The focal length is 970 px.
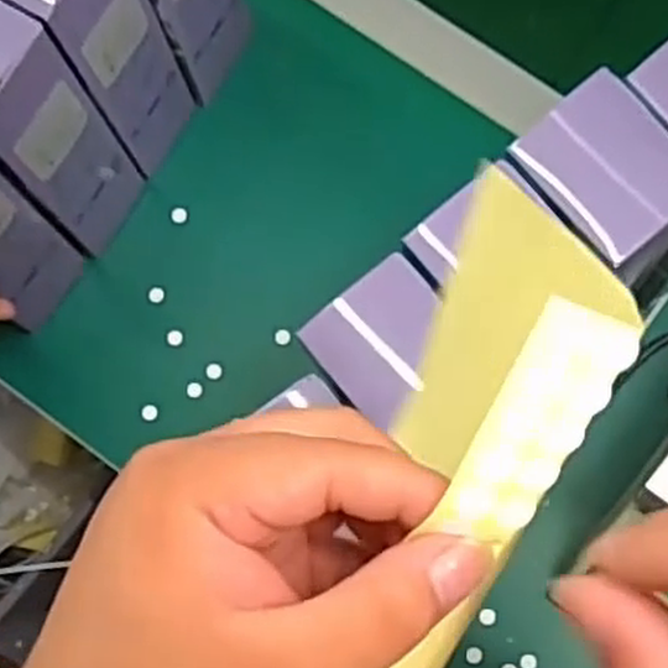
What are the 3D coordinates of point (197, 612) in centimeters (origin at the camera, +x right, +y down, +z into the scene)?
(-3.0, 6.2, 20.9)

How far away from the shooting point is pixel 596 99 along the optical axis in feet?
1.652

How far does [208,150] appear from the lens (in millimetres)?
712

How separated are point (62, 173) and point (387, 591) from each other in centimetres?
45.3

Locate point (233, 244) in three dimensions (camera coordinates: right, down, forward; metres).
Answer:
(-0.070, -0.059, 0.698)

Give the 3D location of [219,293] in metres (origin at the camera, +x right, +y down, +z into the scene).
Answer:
(-0.079, -0.025, 0.687)

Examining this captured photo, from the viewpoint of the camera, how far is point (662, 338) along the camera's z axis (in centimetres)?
64.1

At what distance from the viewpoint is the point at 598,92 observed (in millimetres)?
503

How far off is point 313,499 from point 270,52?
1.851 ft

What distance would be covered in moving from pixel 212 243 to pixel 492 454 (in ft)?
1.652

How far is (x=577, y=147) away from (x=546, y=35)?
36.3 cm

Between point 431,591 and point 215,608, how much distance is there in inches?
1.96

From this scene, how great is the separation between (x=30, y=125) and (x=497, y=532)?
42.1cm

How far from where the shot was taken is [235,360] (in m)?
0.675

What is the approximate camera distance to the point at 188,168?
0.708 m

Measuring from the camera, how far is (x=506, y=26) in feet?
2.764

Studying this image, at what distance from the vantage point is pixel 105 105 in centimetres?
61.4

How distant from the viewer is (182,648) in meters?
0.204
